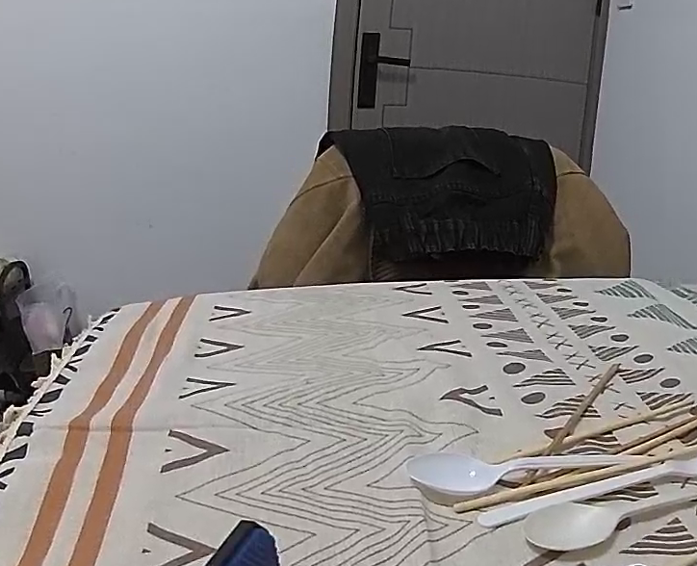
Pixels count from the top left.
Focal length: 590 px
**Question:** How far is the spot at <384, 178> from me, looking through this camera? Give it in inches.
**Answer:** 29.6

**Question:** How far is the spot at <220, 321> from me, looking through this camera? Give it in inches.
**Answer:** 22.6

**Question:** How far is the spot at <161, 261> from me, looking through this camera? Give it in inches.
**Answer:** 73.0

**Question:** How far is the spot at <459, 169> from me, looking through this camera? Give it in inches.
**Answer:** 30.2

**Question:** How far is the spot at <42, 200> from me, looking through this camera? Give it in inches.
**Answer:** 68.3

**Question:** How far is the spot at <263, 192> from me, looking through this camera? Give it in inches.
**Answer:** 72.1

